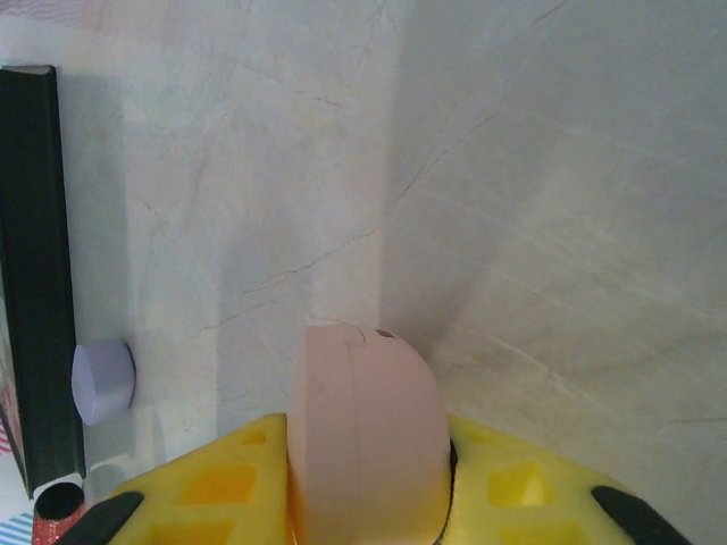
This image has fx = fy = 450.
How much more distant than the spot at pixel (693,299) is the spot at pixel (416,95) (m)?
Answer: 0.032 meters, approximately.
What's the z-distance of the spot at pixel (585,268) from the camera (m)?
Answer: Roughly 0.082 meters from the viewpoint.
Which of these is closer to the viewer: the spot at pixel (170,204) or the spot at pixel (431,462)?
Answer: Going with the spot at pixel (431,462).
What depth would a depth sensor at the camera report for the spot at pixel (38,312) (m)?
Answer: I'd say 0.346 meters.
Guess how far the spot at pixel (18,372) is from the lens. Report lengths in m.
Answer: That's 0.351 meters.
